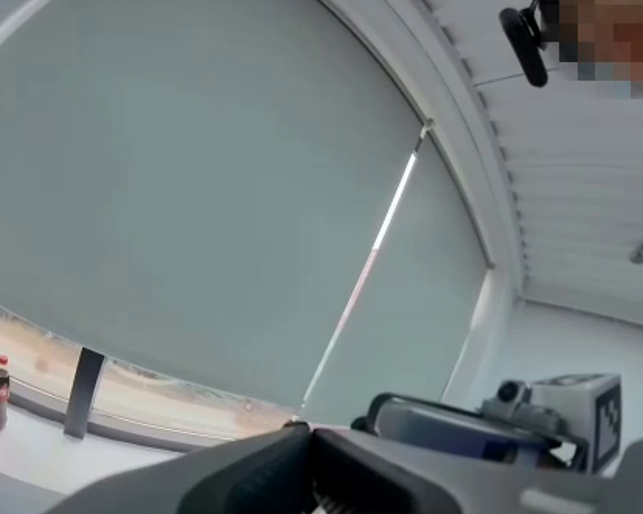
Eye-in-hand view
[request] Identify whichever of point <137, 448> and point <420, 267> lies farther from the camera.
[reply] Point <420, 267>
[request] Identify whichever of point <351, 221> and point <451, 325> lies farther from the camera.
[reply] Point <451, 325>
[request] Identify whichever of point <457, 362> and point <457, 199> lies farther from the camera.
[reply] Point <457, 362>
